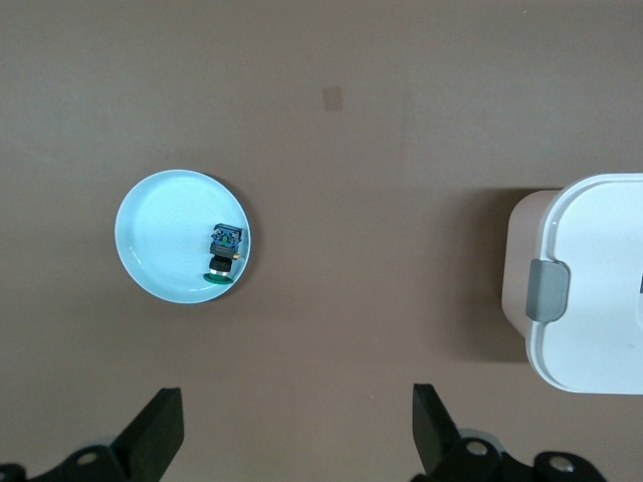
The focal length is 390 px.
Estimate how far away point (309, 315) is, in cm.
56.3
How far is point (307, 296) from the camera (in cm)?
55.8
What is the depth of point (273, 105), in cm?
51.2
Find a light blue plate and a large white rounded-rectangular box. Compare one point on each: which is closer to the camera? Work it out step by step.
Light blue plate: at (168, 215), depth: about 53.9 cm
Large white rounded-rectangular box: at (573, 286), depth: about 38.9 cm
Comparison: 38.9 < 53.9
Answer: large white rounded-rectangular box
